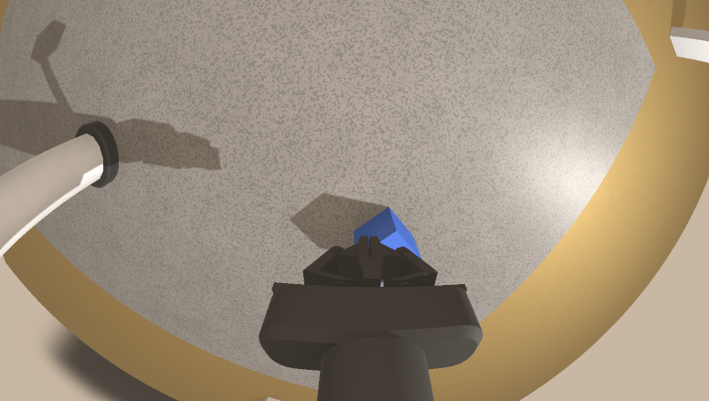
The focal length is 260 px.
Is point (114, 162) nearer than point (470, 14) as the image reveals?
No

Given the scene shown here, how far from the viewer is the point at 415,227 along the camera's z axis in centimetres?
29.8

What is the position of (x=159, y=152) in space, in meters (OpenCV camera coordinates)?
(-0.226, -0.055, 0.245)

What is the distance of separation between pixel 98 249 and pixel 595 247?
8.495ft

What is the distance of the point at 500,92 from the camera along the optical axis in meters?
0.23

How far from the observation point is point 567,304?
1.70 meters

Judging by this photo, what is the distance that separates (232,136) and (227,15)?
0.12m

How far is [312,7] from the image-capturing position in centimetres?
19.4

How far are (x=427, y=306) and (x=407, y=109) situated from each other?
7.38 inches

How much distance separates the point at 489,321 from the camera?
5.409 feet

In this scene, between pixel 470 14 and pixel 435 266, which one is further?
pixel 435 266

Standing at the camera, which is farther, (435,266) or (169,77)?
(435,266)

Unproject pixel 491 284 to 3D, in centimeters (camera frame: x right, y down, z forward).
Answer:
(20.7, 12.8, 35.0)

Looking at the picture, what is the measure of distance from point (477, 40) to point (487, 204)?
0.607ft

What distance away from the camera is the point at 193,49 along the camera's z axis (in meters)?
0.20

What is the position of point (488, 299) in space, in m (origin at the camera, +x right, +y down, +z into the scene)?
(0.213, 0.158, 0.365)

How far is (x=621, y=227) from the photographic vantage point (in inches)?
53.83

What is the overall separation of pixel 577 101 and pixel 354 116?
0.930 feet

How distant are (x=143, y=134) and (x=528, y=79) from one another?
0.44 metres

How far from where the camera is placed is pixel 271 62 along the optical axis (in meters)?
0.21

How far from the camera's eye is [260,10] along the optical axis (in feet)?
0.63
